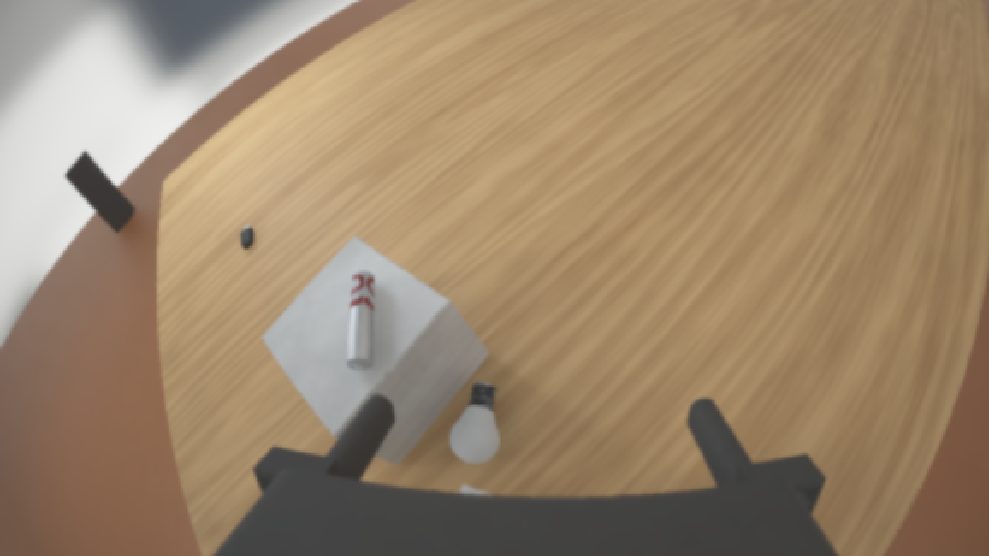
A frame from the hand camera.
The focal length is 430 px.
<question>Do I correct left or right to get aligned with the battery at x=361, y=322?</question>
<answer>Left</answer>
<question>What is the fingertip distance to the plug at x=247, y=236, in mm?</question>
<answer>Approximately 324 millimeters</answer>
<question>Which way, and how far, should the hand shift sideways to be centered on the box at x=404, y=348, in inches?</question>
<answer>Left 2 inches</answer>
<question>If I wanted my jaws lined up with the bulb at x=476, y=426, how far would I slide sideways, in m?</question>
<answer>Left 0.03 meters</answer>
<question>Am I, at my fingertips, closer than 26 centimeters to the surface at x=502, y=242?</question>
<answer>Yes</answer>
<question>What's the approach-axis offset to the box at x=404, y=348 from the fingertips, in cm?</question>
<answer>Approximately 4 centimeters</answer>
